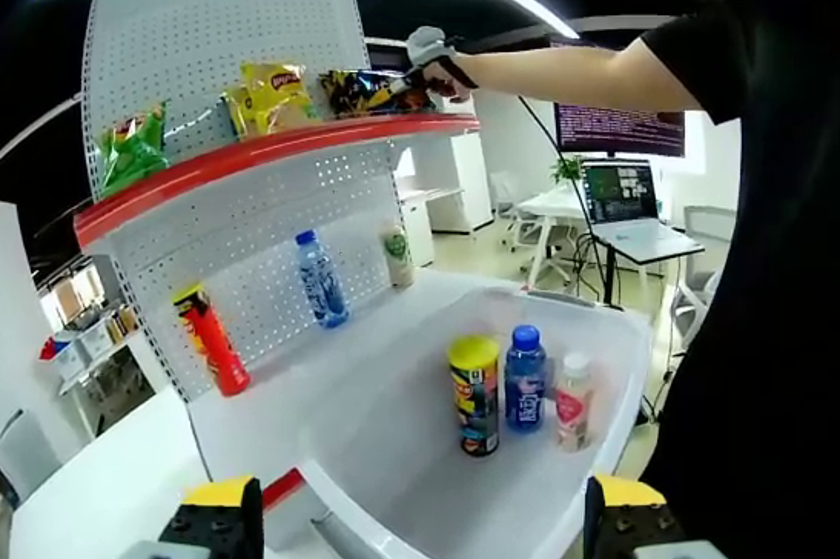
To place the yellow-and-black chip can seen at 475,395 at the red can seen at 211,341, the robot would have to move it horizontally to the left in the image.
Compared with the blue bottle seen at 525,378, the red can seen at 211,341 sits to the left in the photo.
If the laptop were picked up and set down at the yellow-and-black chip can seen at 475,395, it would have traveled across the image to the left.
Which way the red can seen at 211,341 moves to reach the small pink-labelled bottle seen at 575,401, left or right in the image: right.
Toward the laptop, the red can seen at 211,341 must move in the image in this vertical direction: up.
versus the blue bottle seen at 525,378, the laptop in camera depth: farther
